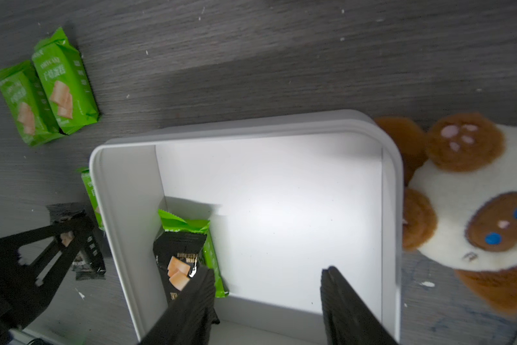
<question>Give a pixel on a green packet, and its distance along the optical axis in cm. Answer "n/a" if you can't see it.</question>
<answer>(212,252), 19.1 cm</answer>
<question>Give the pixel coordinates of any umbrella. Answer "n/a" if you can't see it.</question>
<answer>n/a</answer>
